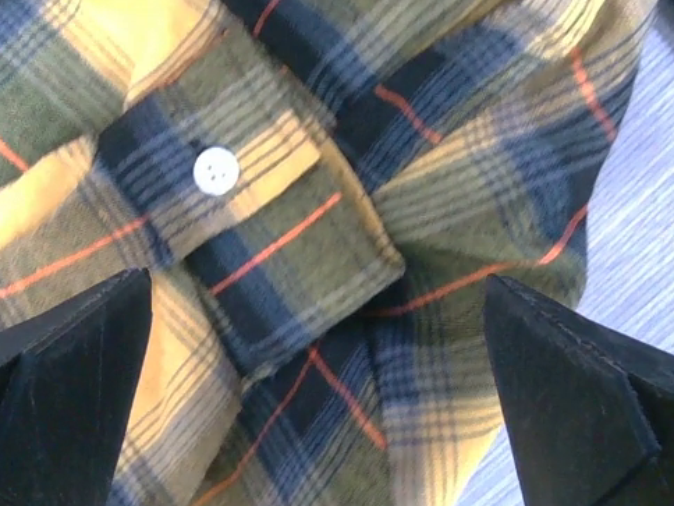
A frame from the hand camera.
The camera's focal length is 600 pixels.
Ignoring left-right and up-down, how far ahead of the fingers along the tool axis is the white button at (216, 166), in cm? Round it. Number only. 4
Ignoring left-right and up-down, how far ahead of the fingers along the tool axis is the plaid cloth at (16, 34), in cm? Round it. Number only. 8
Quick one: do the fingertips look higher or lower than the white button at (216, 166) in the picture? lower
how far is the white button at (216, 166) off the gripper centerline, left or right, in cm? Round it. left 3
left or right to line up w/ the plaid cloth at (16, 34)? left
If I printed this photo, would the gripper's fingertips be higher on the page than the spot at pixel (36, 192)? no
